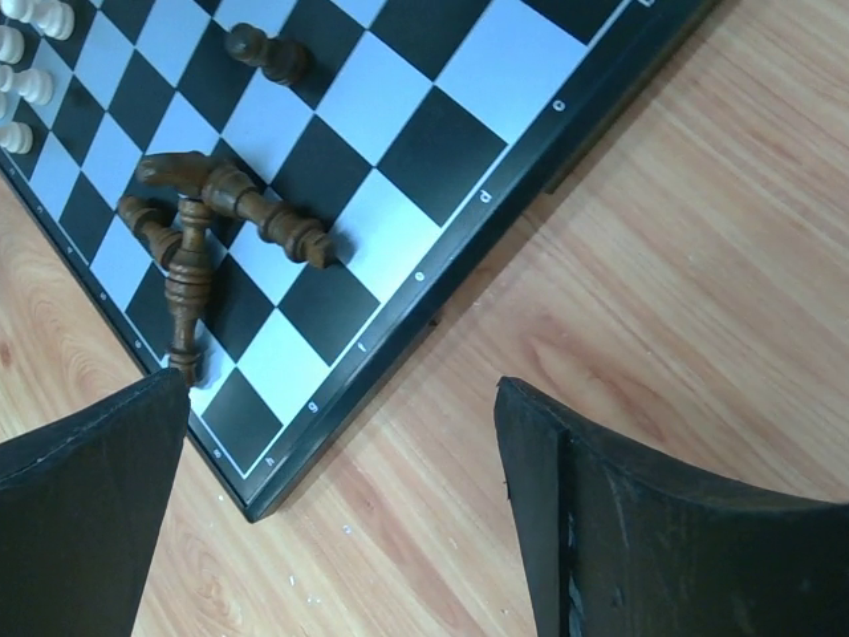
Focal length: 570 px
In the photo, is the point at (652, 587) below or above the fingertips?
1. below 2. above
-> 1
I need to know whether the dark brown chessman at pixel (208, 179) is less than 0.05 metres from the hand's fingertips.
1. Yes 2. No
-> 2
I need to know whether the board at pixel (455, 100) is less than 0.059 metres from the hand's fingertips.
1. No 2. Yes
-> 1
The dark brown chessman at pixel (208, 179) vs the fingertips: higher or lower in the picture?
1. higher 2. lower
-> 1
